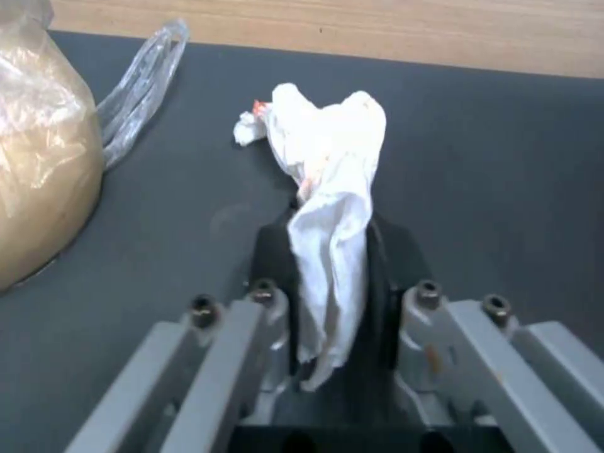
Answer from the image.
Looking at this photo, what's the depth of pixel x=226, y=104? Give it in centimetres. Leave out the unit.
15.5
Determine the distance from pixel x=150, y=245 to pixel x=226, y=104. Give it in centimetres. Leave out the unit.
7.0
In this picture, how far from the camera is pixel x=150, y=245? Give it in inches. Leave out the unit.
4.4
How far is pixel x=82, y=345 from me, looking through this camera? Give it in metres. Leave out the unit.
0.092
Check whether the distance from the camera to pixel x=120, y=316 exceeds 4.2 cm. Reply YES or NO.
YES
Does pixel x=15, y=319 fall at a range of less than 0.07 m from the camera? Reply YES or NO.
NO
